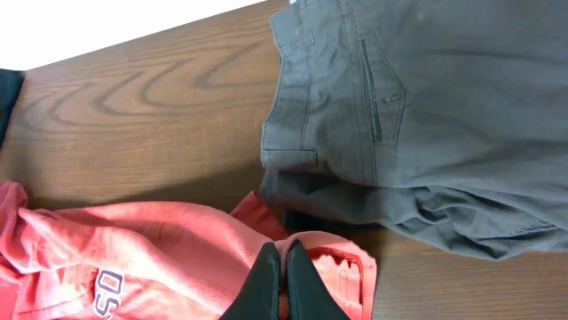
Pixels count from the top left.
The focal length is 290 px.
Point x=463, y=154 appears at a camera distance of 20.8 cm.
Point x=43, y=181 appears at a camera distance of 49.3 cm.
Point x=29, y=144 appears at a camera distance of 51.9 cm.
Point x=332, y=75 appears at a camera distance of 29.3 cm.
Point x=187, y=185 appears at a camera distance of 40.0 cm.
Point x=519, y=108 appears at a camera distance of 21.4 cm.
